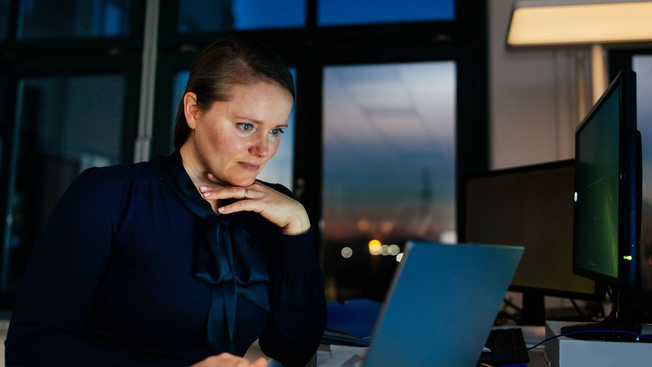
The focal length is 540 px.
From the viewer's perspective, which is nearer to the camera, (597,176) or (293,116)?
(597,176)

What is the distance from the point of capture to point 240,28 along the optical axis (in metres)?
2.77

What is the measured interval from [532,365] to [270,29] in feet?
6.80

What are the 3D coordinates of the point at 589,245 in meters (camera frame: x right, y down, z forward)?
(0.53, 0.13, 1.10)

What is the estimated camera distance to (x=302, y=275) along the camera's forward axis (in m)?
1.14

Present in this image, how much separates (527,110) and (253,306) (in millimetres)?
1661

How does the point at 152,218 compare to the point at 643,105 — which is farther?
the point at 643,105

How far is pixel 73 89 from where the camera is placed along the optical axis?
564 cm

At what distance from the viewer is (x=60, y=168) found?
5.45 meters

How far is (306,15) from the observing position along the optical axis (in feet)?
8.74

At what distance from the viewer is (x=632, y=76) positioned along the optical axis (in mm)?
866

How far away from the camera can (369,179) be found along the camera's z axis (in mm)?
5098

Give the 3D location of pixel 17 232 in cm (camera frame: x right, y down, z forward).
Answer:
(-278, 45, 490)

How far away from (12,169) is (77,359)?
7.87 feet

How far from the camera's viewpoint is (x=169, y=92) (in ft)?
9.04

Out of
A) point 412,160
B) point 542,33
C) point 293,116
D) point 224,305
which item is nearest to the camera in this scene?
point 224,305

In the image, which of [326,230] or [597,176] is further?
[326,230]

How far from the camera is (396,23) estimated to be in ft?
8.45

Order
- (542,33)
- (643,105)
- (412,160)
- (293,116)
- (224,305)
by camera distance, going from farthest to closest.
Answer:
(412,160)
(293,116)
(643,105)
(542,33)
(224,305)

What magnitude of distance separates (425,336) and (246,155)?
52 centimetres

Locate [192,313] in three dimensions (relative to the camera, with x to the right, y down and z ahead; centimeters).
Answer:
(-24, 23, 98)

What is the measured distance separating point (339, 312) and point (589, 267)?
608 millimetres

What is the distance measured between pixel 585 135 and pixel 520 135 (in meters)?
1.12
